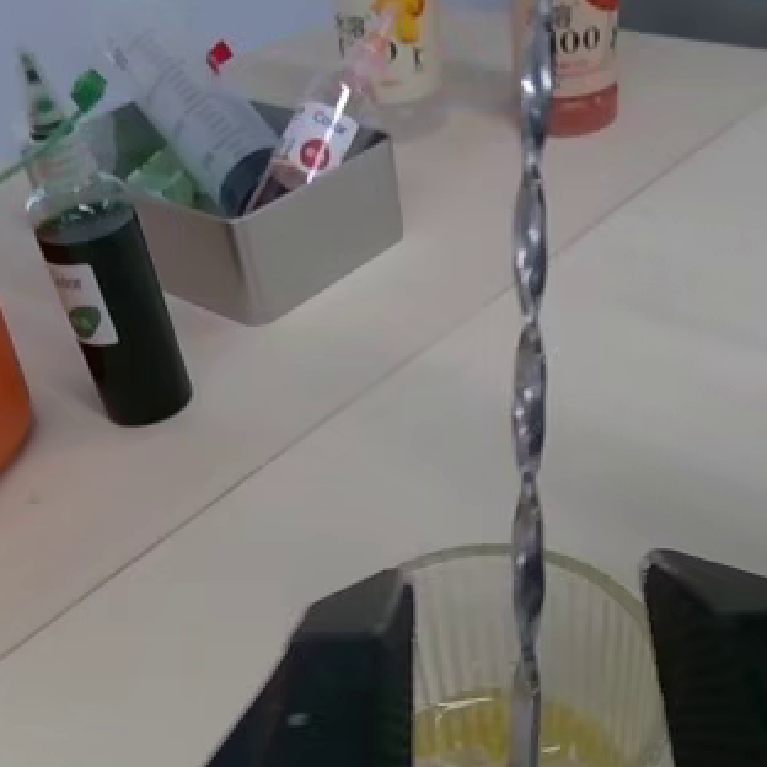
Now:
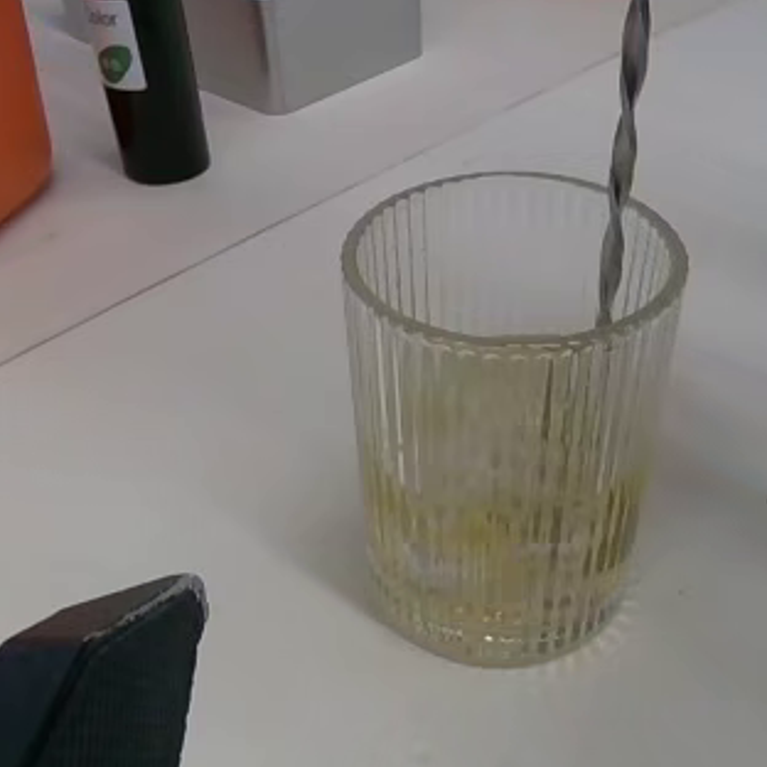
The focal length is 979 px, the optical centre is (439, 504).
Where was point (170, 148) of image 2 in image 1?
[149, 395]
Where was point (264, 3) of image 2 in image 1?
[236, 226]
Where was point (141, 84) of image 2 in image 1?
[112, 339]
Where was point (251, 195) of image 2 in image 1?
[236, 428]
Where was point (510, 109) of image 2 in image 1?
[497, 296]
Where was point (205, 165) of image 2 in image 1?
[188, 398]
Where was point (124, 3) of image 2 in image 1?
[88, 268]
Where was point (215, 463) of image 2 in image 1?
out of view
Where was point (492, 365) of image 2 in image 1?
out of view
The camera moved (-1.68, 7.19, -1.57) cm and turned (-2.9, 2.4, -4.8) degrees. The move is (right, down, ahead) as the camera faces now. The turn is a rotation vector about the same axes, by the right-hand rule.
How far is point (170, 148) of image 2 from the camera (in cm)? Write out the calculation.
Same point in image 1: (149, 395)
Lens distortion: small
With the camera's turn undone = (149, 395) rotated by (2.9, -2.4, 4.8) degrees = (114, 317)
Disparity in y = 317 - 148 = 169 px
Pixels from centre = 317 - 504 = -187 px
Depth = (focal length * move down - pixels from centre * move ahead) / disparity = (979 * 7.19 - (-187) * (-1.57)) / 169 = (7039.01 - 293.59) / 169 = 6745.42 / 169 = 39.9 cm
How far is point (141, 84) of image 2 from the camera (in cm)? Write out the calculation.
Same point in image 1: (112, 339)
Lens distortion: small
With the camera's turn undone = (112, 339) rotated by (2.9, -2.4, 4.8) degrees = (80, 255)
Disparity in y = 255 - 84 = 171 px
Pixels from centre = 255 - 504 = -249 px
Depth = (focal length * move down - pixels from centre * move ahead) / disparity = (979 * 7.19 - (-249) * (-1.57)) / 171 = (7039.01 - 390.93) / 171 = 6648.08 / 171 = 38.9 cm
